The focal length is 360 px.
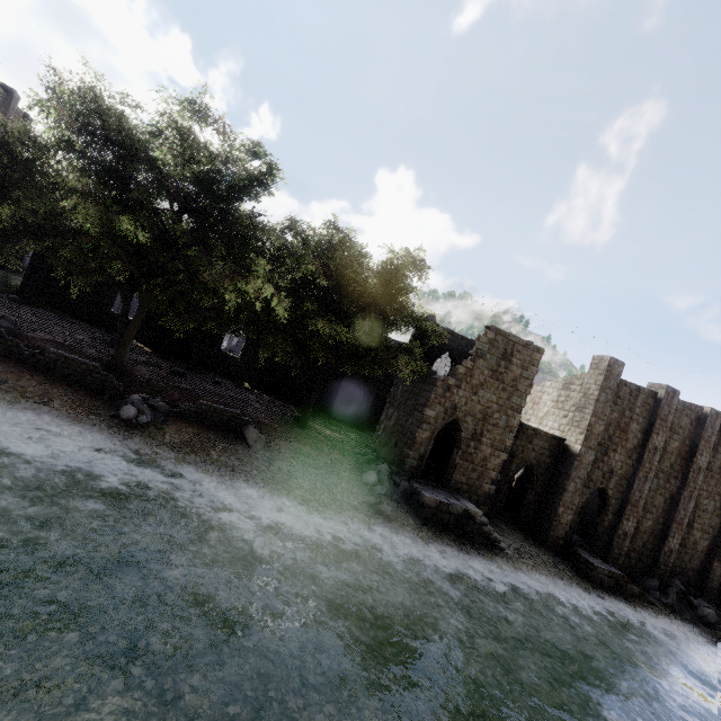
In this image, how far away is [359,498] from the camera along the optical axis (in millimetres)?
16609

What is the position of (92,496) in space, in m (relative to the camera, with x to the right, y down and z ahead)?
(-7.27, 3.69, 9.79)

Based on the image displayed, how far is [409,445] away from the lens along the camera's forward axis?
66.0 feet

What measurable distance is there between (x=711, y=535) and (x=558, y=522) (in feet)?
45.0

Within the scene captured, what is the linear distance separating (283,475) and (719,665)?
24862 mm

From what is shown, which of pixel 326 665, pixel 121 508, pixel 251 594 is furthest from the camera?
pixel 121 508

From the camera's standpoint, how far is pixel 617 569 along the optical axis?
23703mm

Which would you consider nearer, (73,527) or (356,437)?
(73,527)

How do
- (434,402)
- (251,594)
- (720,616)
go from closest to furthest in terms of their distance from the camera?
(251,594), (434,402), (720,616)

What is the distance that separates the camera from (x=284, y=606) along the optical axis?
9227mm

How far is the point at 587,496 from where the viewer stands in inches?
920

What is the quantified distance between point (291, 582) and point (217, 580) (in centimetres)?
208

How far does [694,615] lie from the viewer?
2278 cm

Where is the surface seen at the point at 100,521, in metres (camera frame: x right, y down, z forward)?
(-6.60, 4.08, 9.16)

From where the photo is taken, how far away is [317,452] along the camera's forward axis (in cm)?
1864

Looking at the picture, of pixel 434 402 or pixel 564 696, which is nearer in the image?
pixel 564 696

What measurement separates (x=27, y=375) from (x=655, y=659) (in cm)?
2841

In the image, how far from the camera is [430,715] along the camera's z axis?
8078 millimetres

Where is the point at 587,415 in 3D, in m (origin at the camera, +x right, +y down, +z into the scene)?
(14.46, 3.48, 22.97)

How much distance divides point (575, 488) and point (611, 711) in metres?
13.2

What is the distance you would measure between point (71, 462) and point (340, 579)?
28.7 ft

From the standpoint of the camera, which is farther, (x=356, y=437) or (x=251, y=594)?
(x=356, y=437)

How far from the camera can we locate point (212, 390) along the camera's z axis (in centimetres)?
2070
